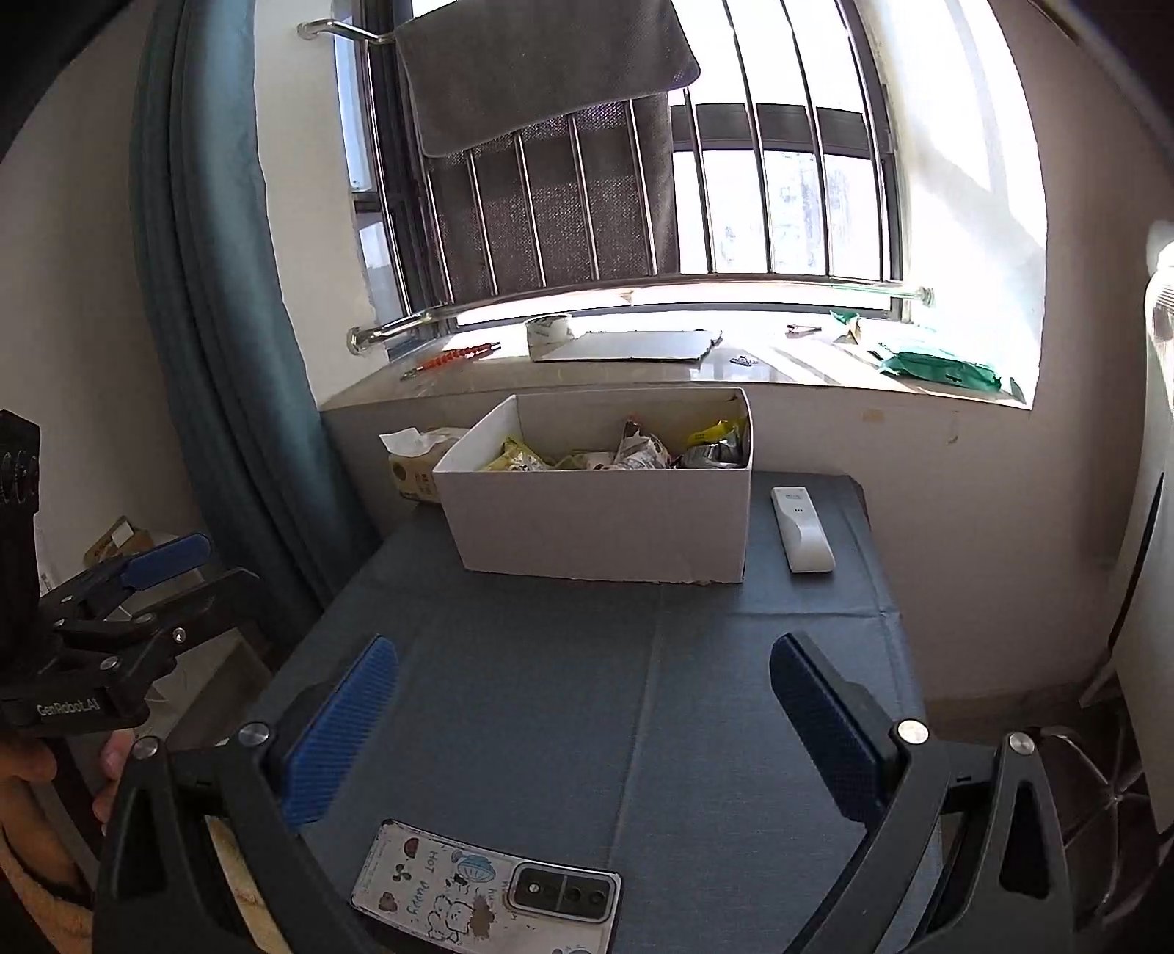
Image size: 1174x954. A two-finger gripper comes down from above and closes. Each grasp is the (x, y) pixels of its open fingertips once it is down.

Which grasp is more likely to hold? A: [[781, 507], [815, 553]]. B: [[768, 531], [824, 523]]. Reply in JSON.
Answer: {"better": "B", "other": "too_narrow"}

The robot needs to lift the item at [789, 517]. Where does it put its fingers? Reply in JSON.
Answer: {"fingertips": [[759, 531], [833, 525]]}

